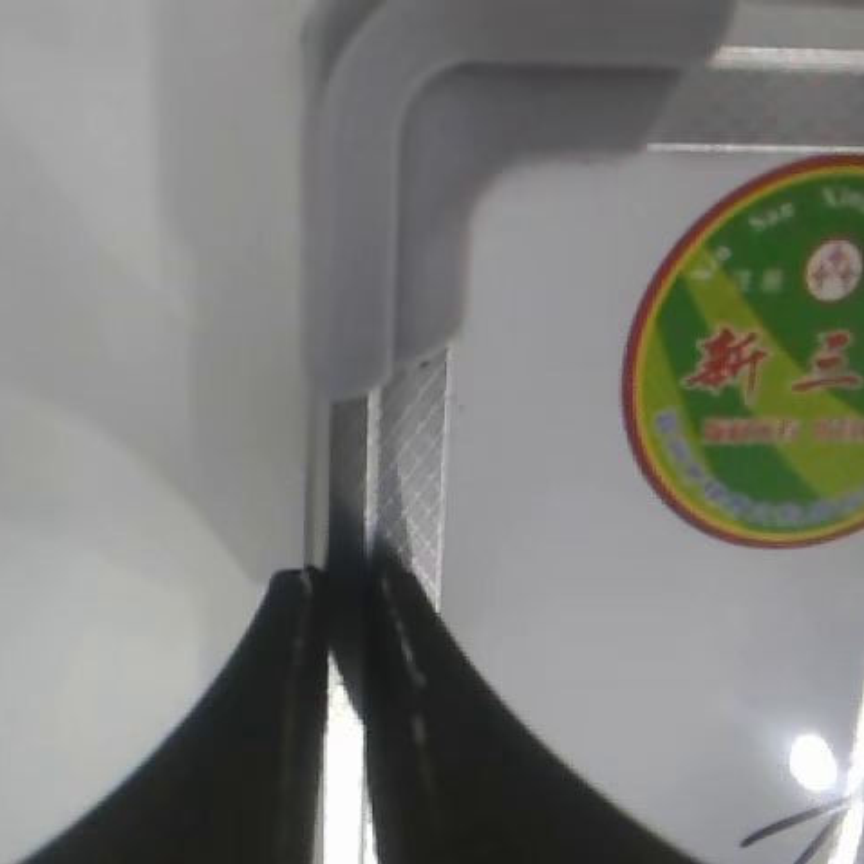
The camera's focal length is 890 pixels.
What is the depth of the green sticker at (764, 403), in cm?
12.7
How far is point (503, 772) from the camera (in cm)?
7.3
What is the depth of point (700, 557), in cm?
13.1
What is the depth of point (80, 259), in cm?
11.1
